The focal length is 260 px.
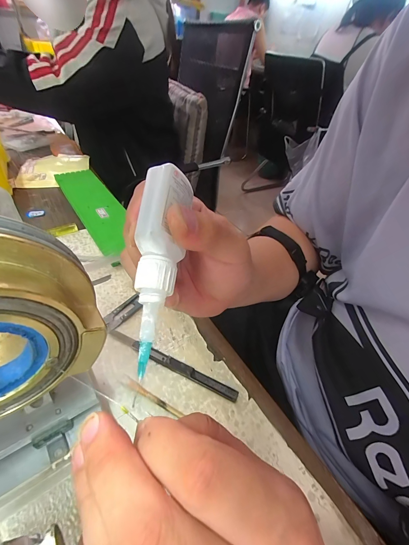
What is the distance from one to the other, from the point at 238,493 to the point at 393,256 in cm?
22.7

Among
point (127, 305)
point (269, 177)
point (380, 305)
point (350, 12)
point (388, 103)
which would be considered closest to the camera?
point (388, 103)

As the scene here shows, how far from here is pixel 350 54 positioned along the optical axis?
128.7 cm

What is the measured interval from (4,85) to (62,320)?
63.5 centimetres

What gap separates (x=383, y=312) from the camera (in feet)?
0.796

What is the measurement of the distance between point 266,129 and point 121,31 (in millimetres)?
1352

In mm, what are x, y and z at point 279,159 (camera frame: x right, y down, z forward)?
(516, -785, 1772)

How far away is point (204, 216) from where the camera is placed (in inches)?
5.86

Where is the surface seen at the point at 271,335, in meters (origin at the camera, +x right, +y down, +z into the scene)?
(0.112, 0.106, 0.430)

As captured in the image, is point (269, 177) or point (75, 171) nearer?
point (75, 171)

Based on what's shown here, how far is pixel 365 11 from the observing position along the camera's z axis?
4.054 feet

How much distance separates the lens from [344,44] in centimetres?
128.4

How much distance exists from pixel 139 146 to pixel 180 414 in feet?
2.670

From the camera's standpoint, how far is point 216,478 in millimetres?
86

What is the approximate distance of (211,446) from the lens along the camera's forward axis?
0.094 m

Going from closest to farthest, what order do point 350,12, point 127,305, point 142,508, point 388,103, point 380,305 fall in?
1. point 142,508
2. point 388,103
3. point 380,305
4. point 127,305
5. point 350,12

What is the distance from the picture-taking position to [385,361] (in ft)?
0.796

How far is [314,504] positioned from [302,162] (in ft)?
5.494

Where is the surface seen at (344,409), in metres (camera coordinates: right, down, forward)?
(0.140, 0.137, 0.256)

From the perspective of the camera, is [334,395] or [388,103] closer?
[388,103]

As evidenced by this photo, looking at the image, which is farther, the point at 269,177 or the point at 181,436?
the point at 269,177

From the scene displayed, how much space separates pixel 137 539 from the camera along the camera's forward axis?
0.076m
